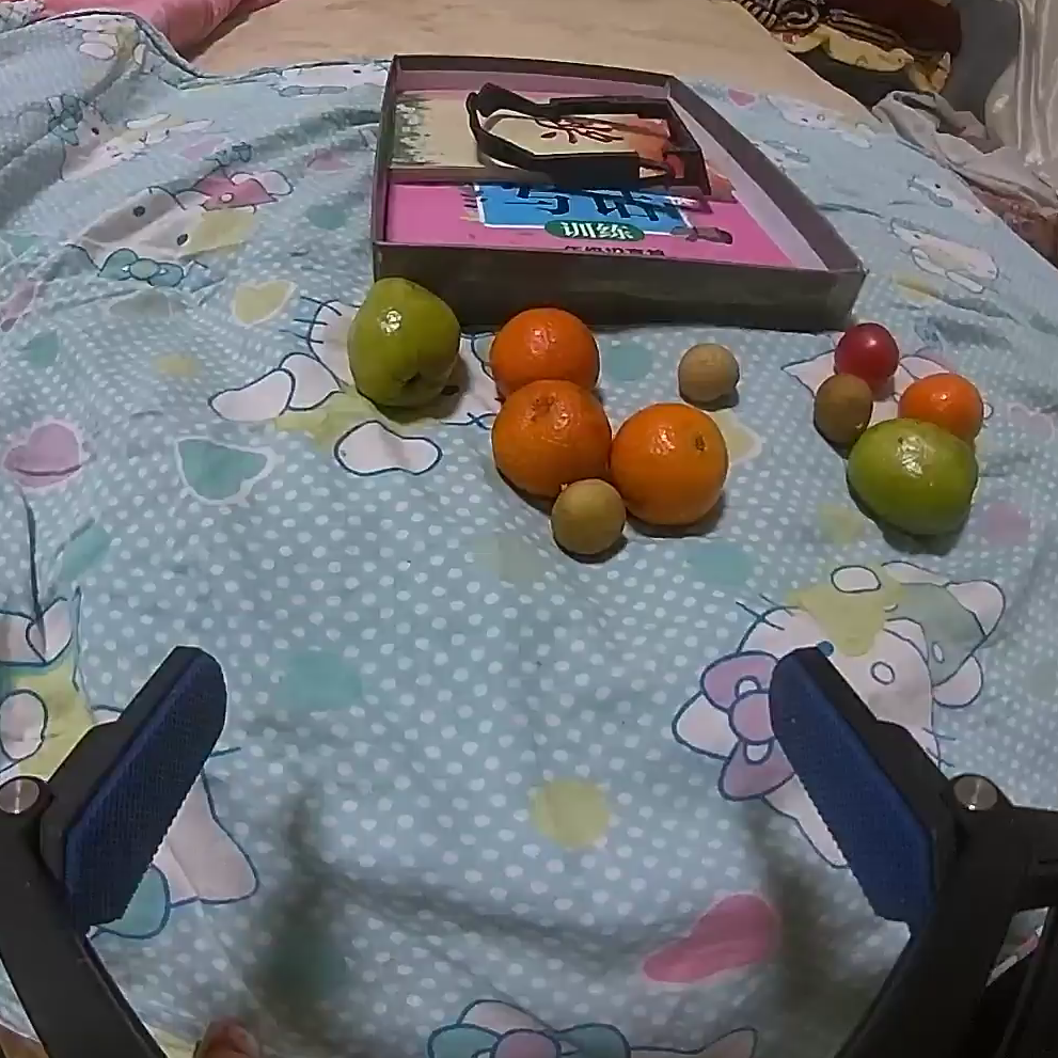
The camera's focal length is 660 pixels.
| estimated depth of the green pear (cm) | 22 |
| the green pear aperture needed (cm) | 4 |
